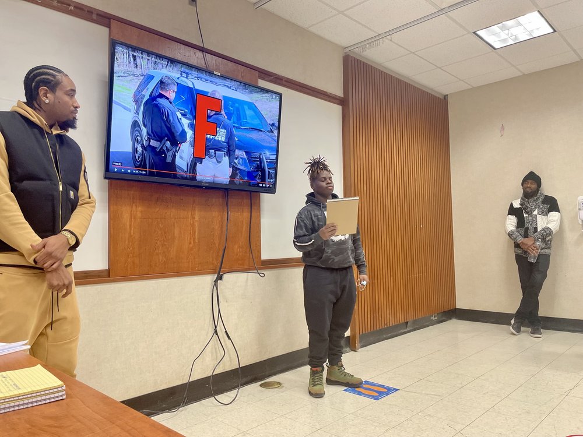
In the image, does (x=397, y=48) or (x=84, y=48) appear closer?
(x=84, y=48)

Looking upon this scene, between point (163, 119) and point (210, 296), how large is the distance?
1.23 m

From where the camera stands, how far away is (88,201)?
1806mm

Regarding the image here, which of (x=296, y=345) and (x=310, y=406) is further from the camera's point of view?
(x=296, y=345)

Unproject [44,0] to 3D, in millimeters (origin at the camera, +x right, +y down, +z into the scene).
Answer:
(-1351, -1189, 2254)

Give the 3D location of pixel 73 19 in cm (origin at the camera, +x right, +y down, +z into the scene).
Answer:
(-125, -114, 236)

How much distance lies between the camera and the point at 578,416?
2.40 meters

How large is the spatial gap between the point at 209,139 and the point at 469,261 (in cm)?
417

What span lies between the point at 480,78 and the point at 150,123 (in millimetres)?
4353

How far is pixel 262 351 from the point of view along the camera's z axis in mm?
3215

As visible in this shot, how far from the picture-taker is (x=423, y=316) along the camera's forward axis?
16.4 ft

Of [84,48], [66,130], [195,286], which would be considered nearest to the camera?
[66,130]

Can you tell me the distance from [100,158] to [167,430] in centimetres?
211

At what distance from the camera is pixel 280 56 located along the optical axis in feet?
11.6

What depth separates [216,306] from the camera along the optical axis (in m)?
2.94

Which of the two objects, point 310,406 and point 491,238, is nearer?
point 310,406

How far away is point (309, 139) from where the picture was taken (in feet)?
12.4

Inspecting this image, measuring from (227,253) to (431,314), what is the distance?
10.4ft

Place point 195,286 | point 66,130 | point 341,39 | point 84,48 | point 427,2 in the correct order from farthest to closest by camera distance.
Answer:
point 341,39 → point 427,2 → point 195,286 → point 84,48 → point 66,130

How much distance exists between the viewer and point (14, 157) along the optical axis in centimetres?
155

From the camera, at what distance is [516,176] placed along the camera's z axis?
5125 mm

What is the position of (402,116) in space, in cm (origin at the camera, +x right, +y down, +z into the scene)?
(132, -121, 490)

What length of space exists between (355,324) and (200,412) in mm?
1860
